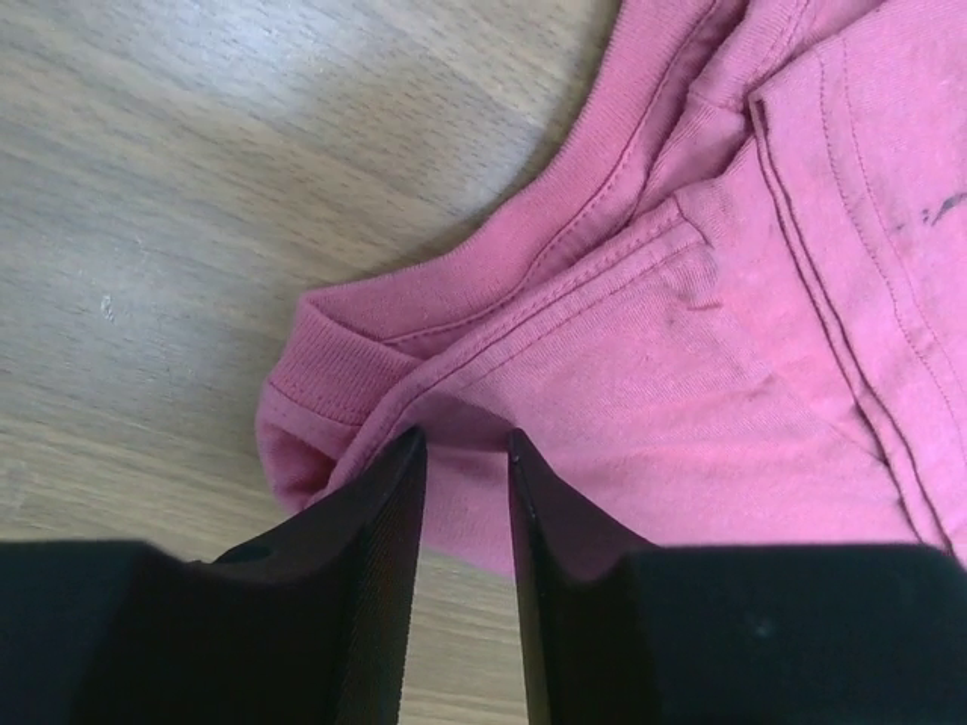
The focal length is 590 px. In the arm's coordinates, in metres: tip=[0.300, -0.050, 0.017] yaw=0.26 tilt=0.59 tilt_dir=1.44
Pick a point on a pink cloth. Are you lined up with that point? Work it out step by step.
Pink cloth: at (713, 316)
Where the gripper would land: (464, 434)
Offset right in the picture ≈ 0.065 m
Offset up in the picture ≈ 0.027 m
Picture right, in the arm's axes = (cos(yaw), sin(yaw)) = (cos(0.26), sin(0.26)) = (0.966, 0.257)
Picture up, in the arm's axes = (-sin(yaw), cos(yaw)) = (-0.257, 0.966)
Move = offset right × picture right + offset up × picture up = 0.065 × (0.966, 0.257) + 0.027 × (-0.257, 0.966) = (0.056, 0.043) m
New position = tip + move = (0.300, -0.050) + (0.056, 0.043) = (0.356, -0.007) m
Distance to move = √(0.056² + 0.043²) = 0.071 m
Lined up (within 0.02 m)? 0.071 ≥ 0.02, so no
